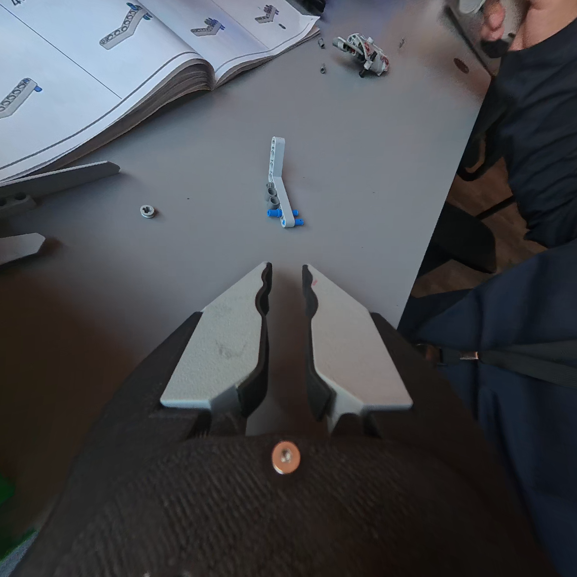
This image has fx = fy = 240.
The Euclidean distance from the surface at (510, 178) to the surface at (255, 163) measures 451 millimeters.
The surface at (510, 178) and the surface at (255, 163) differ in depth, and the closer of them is the surface at (255, 163).
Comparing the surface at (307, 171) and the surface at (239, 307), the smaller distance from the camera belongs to the surface at (239, 307).
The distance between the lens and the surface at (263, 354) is 77 millimeters.
